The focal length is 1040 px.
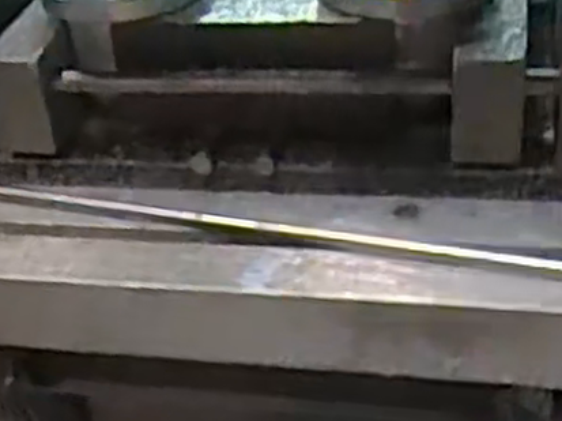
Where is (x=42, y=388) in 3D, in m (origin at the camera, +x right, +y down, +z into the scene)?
(-0.130, 0.097, 0.559)

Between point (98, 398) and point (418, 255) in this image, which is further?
point (98, 398)

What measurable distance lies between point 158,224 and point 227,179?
4.7cm

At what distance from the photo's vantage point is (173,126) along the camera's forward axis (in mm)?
560

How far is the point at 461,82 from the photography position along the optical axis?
0.48 metres

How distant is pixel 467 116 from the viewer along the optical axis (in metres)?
0.49

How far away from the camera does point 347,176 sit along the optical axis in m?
0.52

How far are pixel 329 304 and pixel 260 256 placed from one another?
45 mm

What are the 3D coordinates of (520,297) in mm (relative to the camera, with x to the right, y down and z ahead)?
(103, 38, 449)

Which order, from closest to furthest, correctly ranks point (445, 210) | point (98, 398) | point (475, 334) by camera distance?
point (475, 334) → point (445, 210) → point (98, 398)

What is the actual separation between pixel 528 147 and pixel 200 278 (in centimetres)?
16.6

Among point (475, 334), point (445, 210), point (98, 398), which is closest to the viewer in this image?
point (475, 334)

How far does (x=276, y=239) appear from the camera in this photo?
49.8 cm

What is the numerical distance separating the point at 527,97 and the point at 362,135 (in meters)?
0.09

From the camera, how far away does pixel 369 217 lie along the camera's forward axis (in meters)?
0.51

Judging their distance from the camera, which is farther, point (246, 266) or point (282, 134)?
point (282, 134)

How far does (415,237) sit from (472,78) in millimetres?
78

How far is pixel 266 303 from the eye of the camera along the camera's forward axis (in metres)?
0.47

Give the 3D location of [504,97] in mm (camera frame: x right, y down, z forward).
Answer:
(103, -52, 482)

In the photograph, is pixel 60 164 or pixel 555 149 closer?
pixel 555 149

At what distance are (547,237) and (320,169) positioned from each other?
0.12 meters

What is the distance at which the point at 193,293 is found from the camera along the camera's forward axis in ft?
1.55

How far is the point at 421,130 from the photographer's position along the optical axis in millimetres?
543
